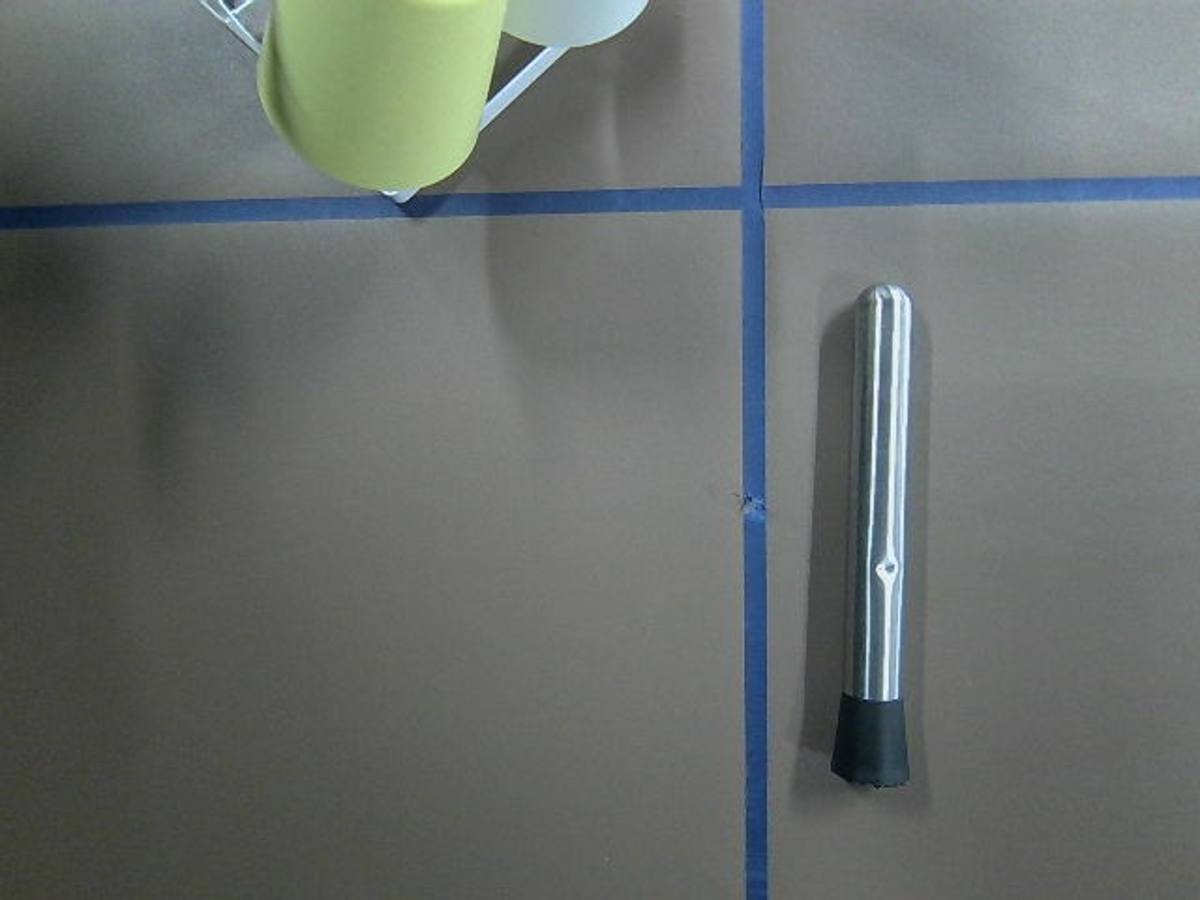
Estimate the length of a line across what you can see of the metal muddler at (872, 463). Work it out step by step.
True size ≈ 20.6 cm
Edges: (869, 786), (874, 287)
Size in the image = √((874 - 869)² + (786 - 287)²) = 499 px
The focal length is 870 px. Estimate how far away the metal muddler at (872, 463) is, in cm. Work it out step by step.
Distance = focal length × true size / size in the image = 870 × 20.6 / 499 = 35.9 cm
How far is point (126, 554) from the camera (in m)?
0.39
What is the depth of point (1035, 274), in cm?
37.3
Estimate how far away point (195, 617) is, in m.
0.39
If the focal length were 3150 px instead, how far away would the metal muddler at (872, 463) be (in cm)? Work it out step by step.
Distance = focal length × true size / size in the image = 3150 × 20.6 / 499 = 130.0 cm
